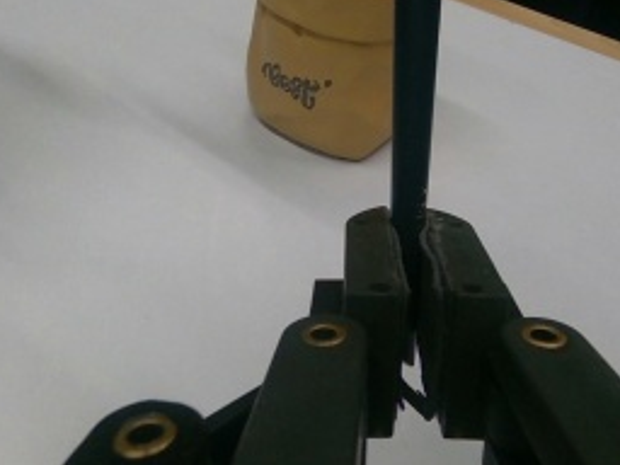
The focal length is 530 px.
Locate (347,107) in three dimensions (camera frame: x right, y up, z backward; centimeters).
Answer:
(1.7, 5.4, -22.7)

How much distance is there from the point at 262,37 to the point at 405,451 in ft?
0.585

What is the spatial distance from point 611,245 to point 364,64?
5.12 inches

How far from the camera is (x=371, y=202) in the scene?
229mm

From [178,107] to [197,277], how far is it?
0.384ft

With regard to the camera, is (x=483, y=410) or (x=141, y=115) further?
(x=141, y=115)

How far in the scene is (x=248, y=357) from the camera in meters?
0.171

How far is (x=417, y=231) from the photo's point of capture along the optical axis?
8.7 centimetres

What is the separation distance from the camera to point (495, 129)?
27.6 cm

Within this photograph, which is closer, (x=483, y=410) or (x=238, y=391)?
(x=483, y=410)

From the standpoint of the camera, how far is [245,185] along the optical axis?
0.234 metres

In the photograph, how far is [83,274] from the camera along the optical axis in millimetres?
194

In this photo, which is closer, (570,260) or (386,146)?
(570,260)

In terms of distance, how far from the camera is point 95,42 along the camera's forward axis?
32.3 cm

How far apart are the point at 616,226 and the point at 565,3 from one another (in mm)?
1582

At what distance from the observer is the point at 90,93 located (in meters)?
0.282

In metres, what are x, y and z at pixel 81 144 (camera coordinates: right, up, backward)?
(-0.103, 0.040, -0.250)

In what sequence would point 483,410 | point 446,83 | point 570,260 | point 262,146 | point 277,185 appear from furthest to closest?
1. point 446,83
2. point 262,146
3. point 277,185
4. point 570,260
5. point 483,410

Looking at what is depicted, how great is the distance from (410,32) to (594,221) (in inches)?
7.51

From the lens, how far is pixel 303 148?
0.837 feet

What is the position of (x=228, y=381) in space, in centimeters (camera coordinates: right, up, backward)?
(-2.4, -4.6, -16.4)

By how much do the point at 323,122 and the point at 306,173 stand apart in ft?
0.079

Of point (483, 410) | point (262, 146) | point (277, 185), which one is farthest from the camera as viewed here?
point (262, 146)
